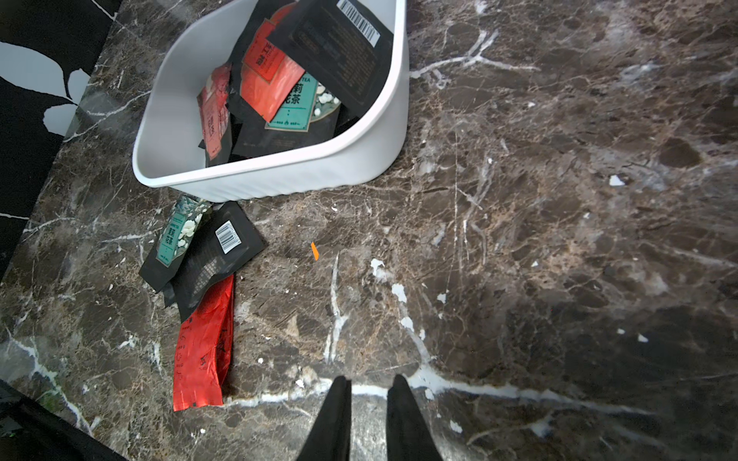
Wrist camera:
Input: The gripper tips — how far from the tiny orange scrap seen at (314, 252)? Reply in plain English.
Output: Roughly 0.127 m.
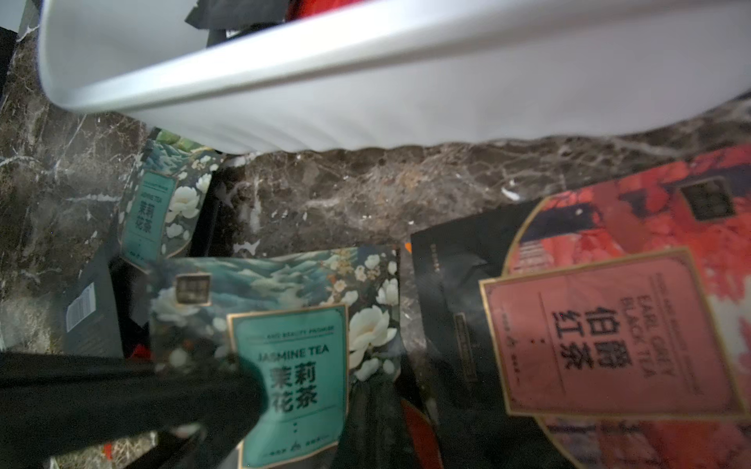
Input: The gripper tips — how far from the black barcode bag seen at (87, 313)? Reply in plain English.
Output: Roughly 0.172 m.
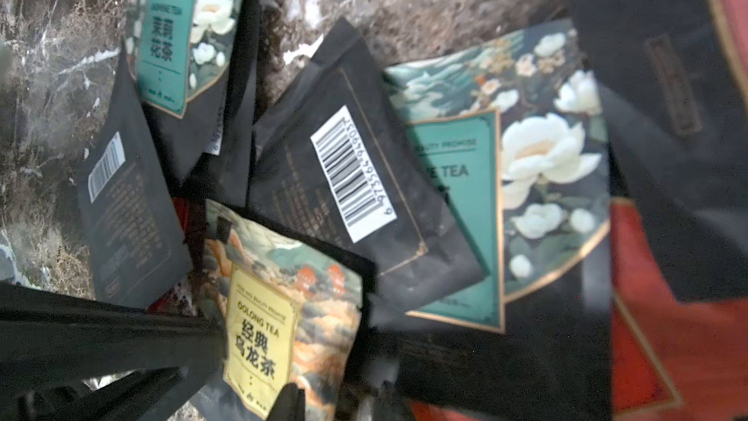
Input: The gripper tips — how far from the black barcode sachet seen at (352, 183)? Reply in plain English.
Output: Roughly 0.056 m.
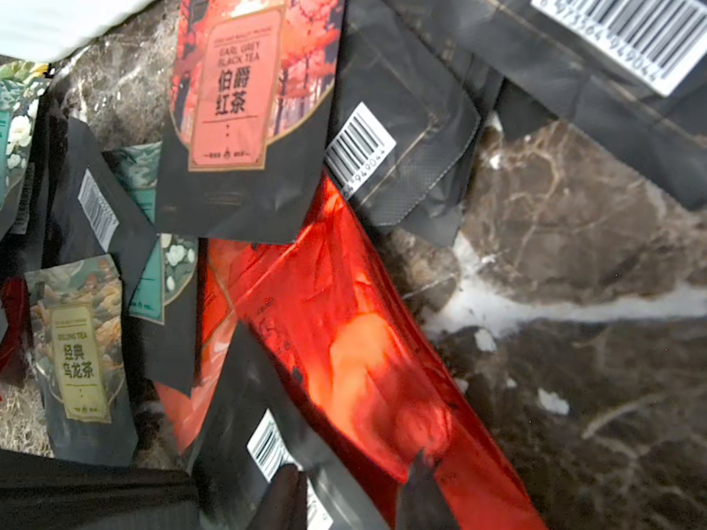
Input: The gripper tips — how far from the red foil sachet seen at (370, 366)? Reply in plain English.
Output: Roughly 0.025 m.
